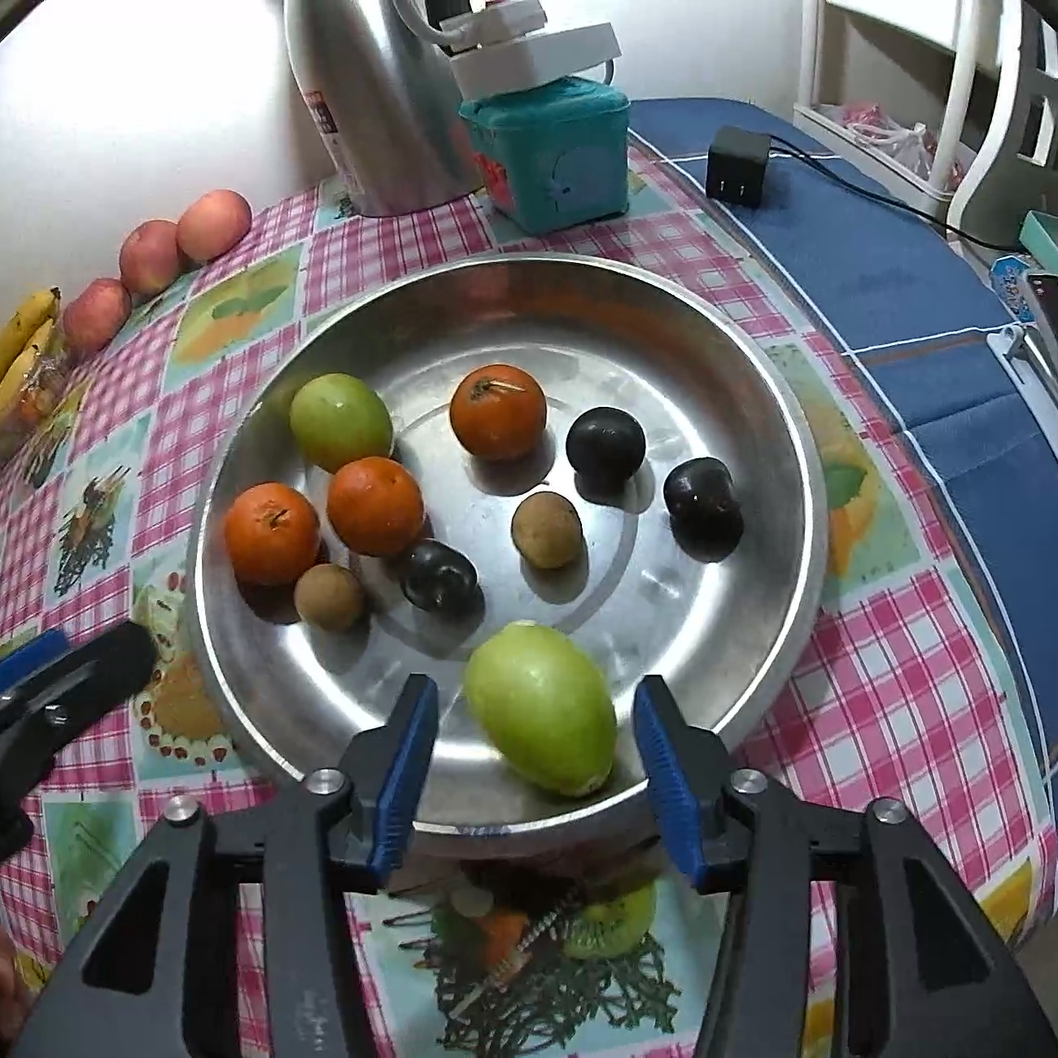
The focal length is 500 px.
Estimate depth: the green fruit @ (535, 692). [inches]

approximately 4.3 in

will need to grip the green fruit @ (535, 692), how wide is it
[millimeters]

approximately 30 mm

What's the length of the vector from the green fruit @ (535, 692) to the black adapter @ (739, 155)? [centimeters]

approximately 32.6 cm

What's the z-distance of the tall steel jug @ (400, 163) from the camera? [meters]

approximately 0.254 m

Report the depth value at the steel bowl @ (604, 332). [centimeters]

approximately 20.2 cm

